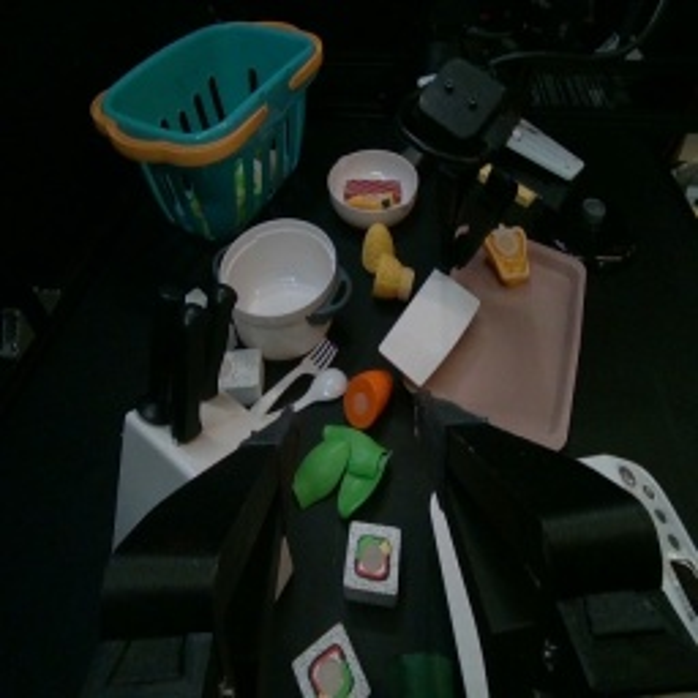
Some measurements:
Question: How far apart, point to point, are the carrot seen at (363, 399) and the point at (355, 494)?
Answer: distance from the carrot seen at (363, 399) to the point at (355, 494) is roughly 6.8 centimeters

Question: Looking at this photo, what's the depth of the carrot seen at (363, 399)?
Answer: The carrot seen at (363, 399) sits 40.0 centimeters from the camera.

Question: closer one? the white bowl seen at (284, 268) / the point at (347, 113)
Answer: Of the white bowl seen at (284, 268) and the point at (347, 113), the one in front from the camera's view is the white bowl seen at (284, 268).

